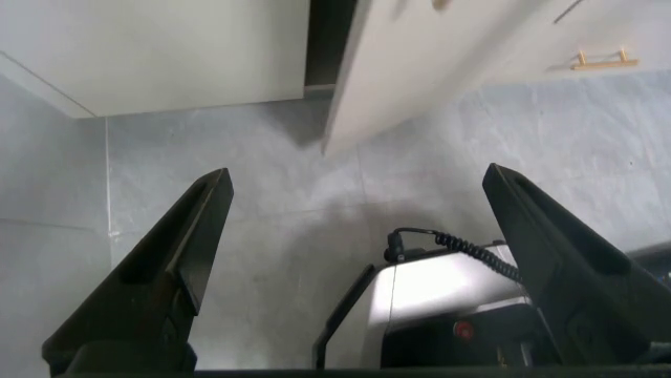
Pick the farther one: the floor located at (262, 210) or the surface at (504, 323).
The floor located at (262, 210) is the more distant one.
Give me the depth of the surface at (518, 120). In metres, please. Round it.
Roughly 0.86 m.
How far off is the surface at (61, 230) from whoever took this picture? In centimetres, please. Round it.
Estimated at 55 cm.
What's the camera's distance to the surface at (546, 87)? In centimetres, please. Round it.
About 88 cm from the camera.
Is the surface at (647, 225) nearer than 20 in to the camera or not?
no
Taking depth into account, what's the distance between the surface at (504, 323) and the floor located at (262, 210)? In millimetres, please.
Around 503 mm.
